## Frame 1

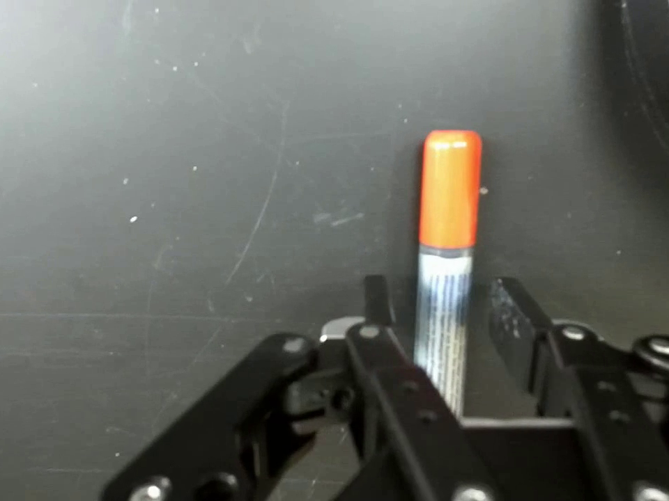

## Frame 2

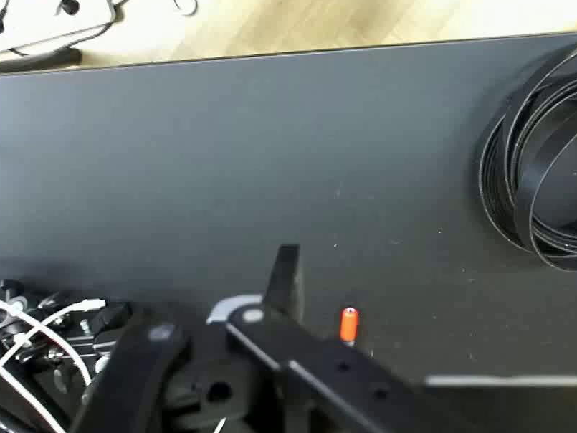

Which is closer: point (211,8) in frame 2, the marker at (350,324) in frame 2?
marker at (350,324) in frame 2
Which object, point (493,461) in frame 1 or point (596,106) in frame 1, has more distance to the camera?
point (596,106) in frame 1
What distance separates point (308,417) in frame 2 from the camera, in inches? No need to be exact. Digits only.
4
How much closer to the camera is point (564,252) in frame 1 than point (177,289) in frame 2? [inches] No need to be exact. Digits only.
18
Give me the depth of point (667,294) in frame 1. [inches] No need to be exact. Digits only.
7
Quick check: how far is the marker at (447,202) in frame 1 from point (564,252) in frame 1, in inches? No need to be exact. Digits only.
2
